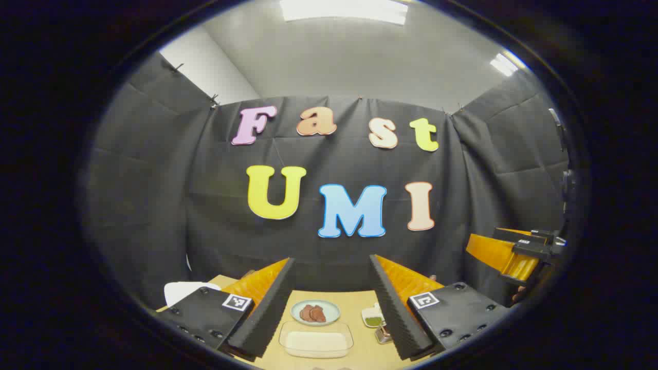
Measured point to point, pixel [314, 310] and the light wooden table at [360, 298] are 10.6 inches apart.
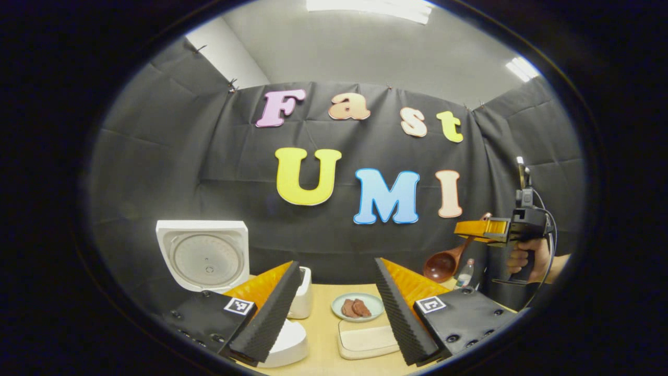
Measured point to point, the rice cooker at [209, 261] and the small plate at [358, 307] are 22.7 inches apart.
